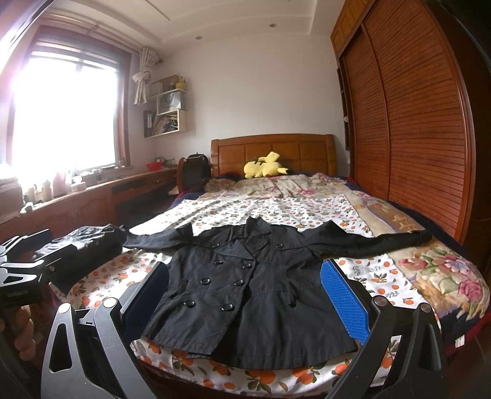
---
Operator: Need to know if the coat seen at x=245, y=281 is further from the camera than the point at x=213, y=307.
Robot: Yes
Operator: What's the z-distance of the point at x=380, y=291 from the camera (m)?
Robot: 0.33 metres
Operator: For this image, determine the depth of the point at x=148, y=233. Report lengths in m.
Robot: 0.85 metres
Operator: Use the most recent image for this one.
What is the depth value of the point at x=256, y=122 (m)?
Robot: 2.11 metres
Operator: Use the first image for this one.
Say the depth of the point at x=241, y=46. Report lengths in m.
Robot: 1.81 metres
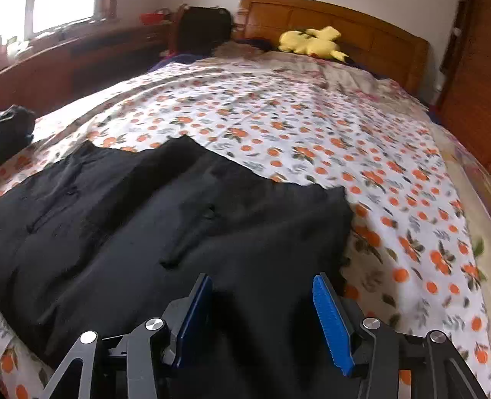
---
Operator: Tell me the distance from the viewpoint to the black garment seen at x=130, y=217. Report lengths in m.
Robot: 0.23 metres
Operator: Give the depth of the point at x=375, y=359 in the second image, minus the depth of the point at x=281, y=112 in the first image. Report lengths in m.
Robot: -1.97 metres
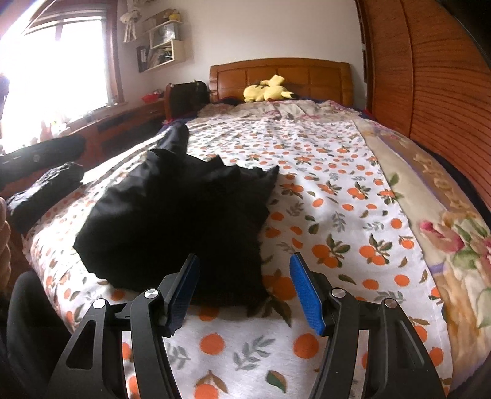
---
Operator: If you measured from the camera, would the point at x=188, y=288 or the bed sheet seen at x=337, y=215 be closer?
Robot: The point at x=188, y=288
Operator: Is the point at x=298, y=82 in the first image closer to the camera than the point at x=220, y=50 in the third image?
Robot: No
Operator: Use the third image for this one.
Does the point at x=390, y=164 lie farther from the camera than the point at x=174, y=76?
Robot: No
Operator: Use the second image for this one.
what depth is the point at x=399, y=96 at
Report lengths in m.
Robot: 1.08 metres
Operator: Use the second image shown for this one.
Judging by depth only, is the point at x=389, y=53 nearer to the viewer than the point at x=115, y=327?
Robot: No
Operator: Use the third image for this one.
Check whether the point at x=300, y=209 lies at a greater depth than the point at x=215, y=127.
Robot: No
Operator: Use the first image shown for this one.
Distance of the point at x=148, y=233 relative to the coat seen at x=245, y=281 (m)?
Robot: 0.63 metres
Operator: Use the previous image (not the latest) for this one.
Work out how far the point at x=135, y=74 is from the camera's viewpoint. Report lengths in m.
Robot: 1.35 metres
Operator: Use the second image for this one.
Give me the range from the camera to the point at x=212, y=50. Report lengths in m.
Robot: 1.30 metres
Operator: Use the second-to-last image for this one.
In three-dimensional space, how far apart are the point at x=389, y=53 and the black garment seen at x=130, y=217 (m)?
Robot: 1.88 metres
